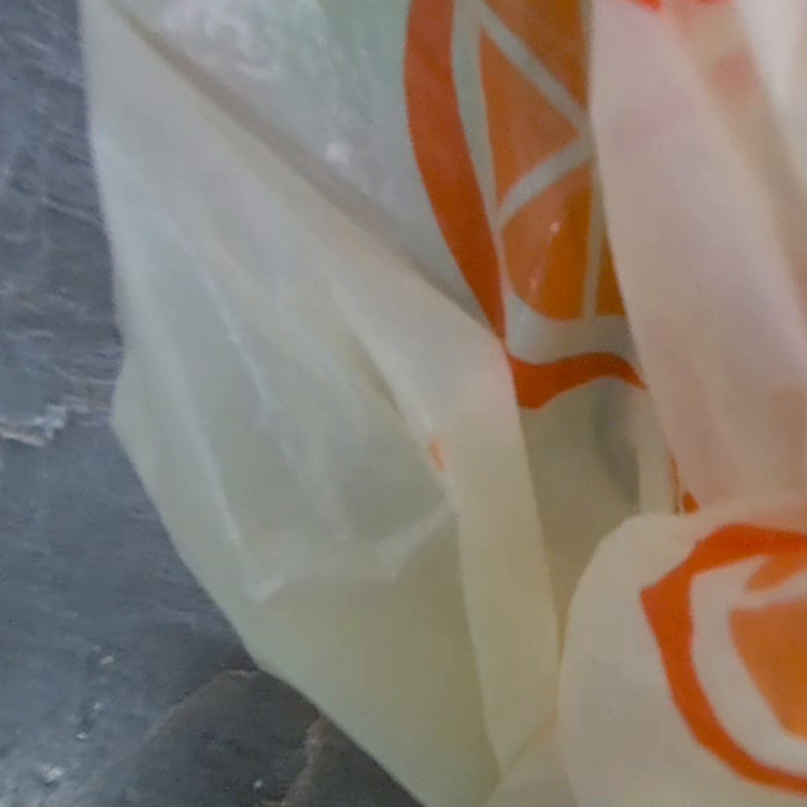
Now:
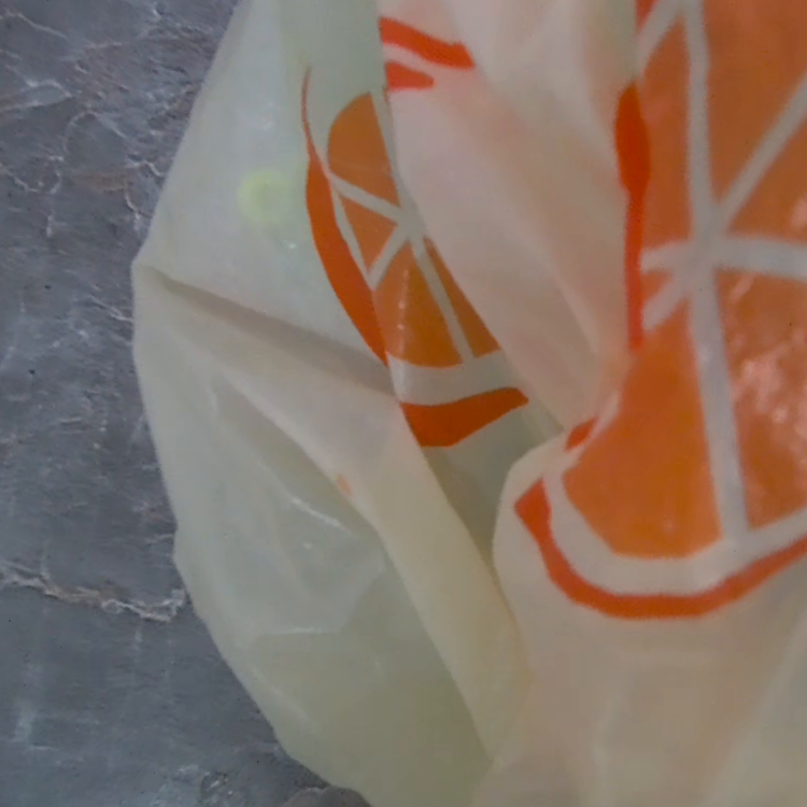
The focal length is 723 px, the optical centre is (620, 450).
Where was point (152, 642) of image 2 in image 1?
[18, 473]
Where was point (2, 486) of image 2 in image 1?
out of view
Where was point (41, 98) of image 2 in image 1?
out of view
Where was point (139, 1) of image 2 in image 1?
out of view
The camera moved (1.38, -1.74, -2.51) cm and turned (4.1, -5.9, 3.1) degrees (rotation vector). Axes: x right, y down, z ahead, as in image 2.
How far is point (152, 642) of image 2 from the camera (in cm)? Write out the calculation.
Match in image 1: (18, 473)
Lens distortion: small, but non-square pixels can throw off triangulation
Depth by eye: about 12.4 cm
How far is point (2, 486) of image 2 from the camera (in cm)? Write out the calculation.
Match in image 1: out of view, so can't triangulate
Depth by eye: about 12.1 cm
